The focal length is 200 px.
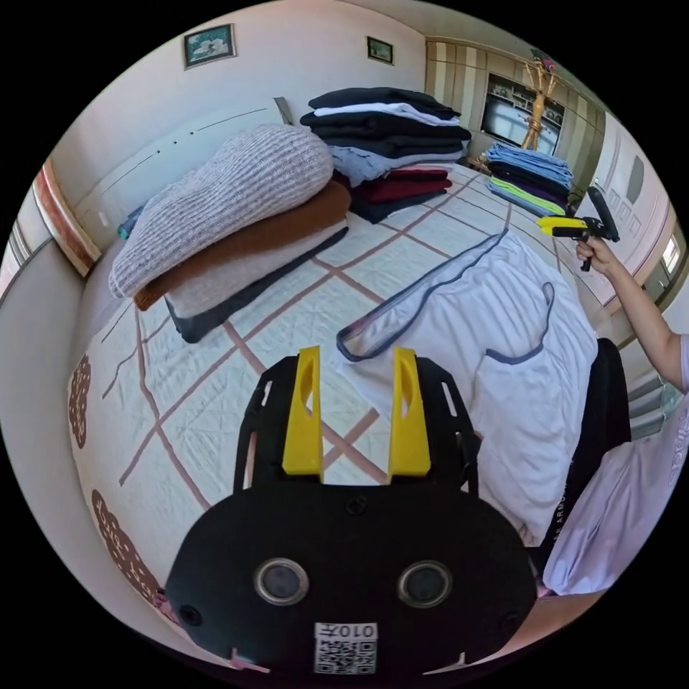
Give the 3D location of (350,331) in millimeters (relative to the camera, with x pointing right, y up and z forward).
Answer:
(6, 30, 288)

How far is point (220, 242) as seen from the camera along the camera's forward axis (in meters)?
0.207

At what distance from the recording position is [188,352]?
284 mm

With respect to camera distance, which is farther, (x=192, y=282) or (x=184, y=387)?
(x=184, y=387)

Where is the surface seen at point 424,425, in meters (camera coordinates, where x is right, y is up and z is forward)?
(0.032, -0.030, 0.075)

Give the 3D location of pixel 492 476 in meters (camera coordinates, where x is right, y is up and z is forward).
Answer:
(0.188, -0.161, 0.187)

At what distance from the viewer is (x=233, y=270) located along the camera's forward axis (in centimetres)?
25.0

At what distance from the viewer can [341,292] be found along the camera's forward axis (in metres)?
0.320

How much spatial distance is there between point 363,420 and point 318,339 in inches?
5.02

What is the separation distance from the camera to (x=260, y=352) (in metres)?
0.279

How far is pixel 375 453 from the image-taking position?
8.47 inches

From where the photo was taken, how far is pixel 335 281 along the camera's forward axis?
0.330 metres

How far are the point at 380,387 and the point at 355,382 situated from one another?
0.032m

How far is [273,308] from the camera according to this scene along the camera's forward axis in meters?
0.312

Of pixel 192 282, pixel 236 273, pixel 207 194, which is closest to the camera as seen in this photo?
pixel 207 194

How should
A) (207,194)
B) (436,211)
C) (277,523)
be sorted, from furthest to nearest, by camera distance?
(436,211)
(207,194)
(277,523)

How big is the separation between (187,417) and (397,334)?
340 millimetres

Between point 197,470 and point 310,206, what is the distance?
44.0 centimetres

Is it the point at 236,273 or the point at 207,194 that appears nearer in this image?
the point at 207,194

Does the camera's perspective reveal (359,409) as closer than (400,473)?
No

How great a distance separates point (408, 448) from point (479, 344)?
27.2 cm

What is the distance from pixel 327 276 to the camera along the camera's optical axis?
0.336m

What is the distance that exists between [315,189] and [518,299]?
42.0cm
